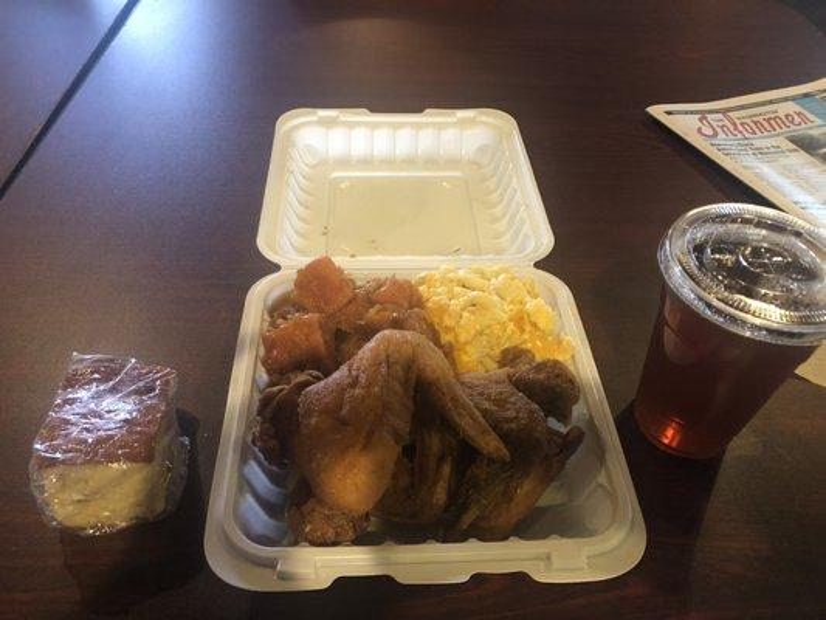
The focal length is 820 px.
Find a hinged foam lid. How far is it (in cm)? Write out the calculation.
Location: (400, 189)
Edge pixels: (267, 186), (540, 199)
Size in pixels = √((540 − 267)² + (199 − 186)²) = 273 px
True size ≈ 22.7 cm
Depth = focal length × true size / size in pixels = 820 × 22.7 / 273 = 68.2 cm
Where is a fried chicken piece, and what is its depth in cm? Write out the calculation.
Location: (378, 419)
Edge pixels: (301, 471), (451, 369)
Size in pixels = √((451 − 301)² + (471 − 369)²) = 181 px
True size ≈ 8.8 cm
Depth = focal length × true size / size in pixels = 820 × 8.8 / 181 = 39.9 cm
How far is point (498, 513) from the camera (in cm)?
40.1
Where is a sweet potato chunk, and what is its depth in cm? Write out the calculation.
Location: (298, 346)
Edge pixels: (264, 352), (332, 338)
Size in pixels = √((332 − 264)² + (352 − 338)²) = 69 px
True size ≈ 4.0 cm
Depth = focal length × true size / size in pixels = 820 × 4.0 / 69 = 47.5 cm
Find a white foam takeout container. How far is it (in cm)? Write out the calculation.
Location: (405, 236)
Edge pixels: (382, 115), (442, 580)
Size in pixels = √((442 − 382)² + (580 − 115)²) = 469 px
True size ≈ 34.8 cm
Depth = focal length × true size / size in pixels = 820 × 34.8 / 469 = 60.8 cm
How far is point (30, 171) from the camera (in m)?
0.612
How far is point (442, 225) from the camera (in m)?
0.662
